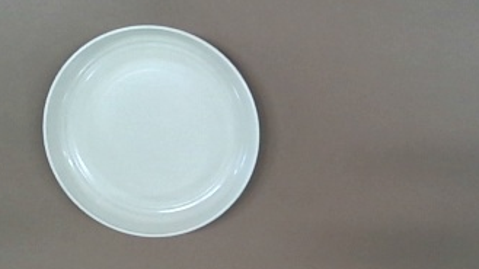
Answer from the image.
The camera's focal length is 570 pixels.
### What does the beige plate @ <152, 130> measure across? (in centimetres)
20 centimetres

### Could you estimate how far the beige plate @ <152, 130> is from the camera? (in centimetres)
54 centimetres

